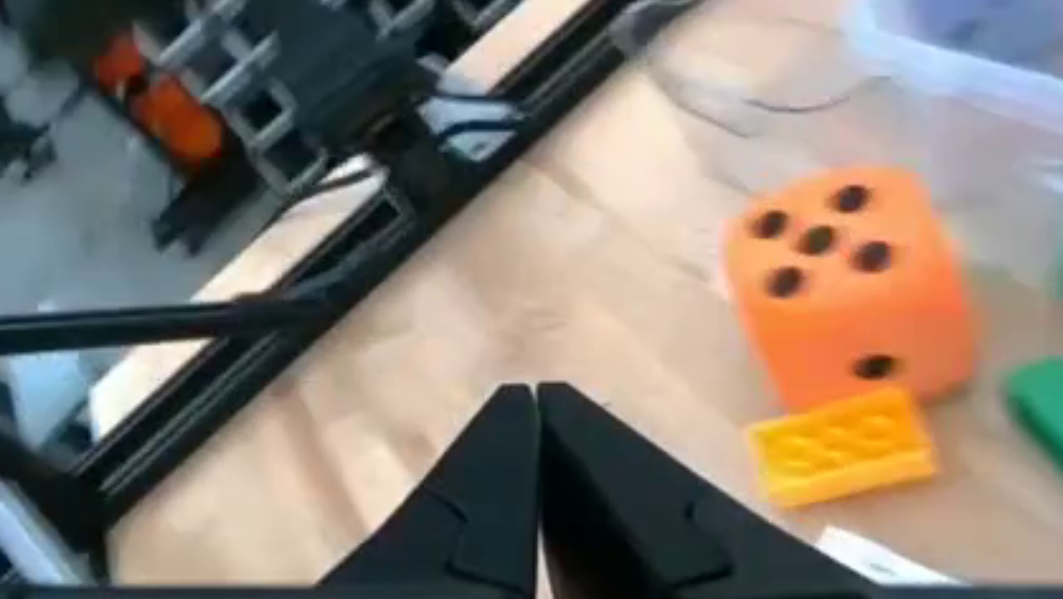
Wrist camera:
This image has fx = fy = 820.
the yellow block longest visible dimension ... 3 inches.
the yellow block camera depth ... 13 inches.
